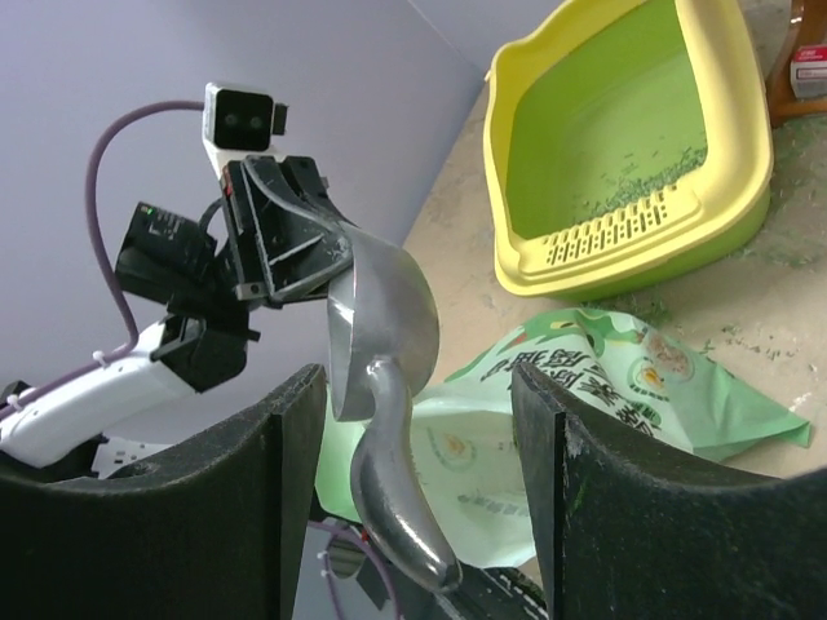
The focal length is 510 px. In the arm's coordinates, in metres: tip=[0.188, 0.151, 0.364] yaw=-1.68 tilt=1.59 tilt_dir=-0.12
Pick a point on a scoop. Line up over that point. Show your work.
Scoop: pixel (383, 322)
Spot straight below the gripper: (805, 574)
Gap right in the image ≈ -0.049 m
Gap up in the image ≈ 0.061 m
Image right, in the arm's axes = (cos(yaw), sin(yaw)) = (cos(-1.68), sin(-1.68)) = (-0.109, -0.994)
Image up, in the arm's axes = (-sin(yaw), cos(yaw)) = (0.994, -0.109)
Move = gap right × image right + gap up × image up = -0.049 × (-0.109, -0.994) + 0.061 × (0.994, -0.109) = (0.066, 0.042) m
Goal = tip + move = (0.188, 0.151) + (0.066, 0.042) = (0.254, 0.193) m
Length of the move = √(0.066² + 0.042²) = 0.078 m
Lined up before moving (within 0.02 m)? 0.078 ≥ 0.02, so no
